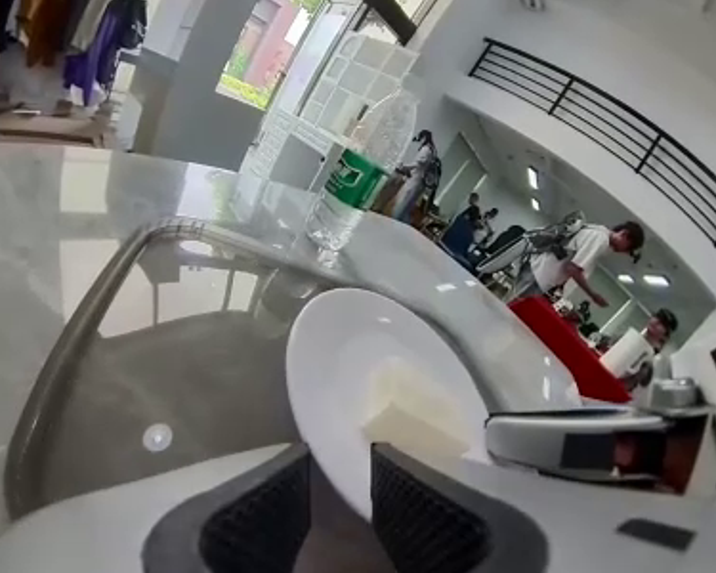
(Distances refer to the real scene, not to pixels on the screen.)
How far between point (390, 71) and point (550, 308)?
2.506 metres

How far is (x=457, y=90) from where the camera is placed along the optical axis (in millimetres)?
4009

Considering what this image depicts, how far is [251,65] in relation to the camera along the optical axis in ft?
9.505

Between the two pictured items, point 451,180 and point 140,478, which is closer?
point 140,478

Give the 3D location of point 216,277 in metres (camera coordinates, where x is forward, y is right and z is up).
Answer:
(0.203, -0.107, 0.007)

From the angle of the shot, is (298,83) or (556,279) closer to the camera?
(556,279)

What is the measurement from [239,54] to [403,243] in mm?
3636

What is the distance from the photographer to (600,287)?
5.452m

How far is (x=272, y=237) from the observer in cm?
30.7

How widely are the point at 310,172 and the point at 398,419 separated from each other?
279.1 cm

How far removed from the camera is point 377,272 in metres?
0.400

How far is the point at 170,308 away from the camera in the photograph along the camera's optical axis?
0.517 feet

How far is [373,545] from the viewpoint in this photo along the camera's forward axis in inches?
4.40

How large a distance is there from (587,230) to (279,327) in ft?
7.026

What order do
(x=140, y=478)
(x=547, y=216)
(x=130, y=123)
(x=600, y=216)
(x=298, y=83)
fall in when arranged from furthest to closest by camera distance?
(x=547, y=216) → (x=600, y=216) → (x=298, y=83) → (x=130, y=123) → (x=140, y=478)

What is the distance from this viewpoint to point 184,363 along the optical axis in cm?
13.6

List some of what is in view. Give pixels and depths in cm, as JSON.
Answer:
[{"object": "plate", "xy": [363, 381], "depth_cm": 14.0}, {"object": "food", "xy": [409, 405], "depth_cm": 14.3}]

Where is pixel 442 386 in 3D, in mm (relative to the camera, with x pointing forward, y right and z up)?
(156, 48, -57)
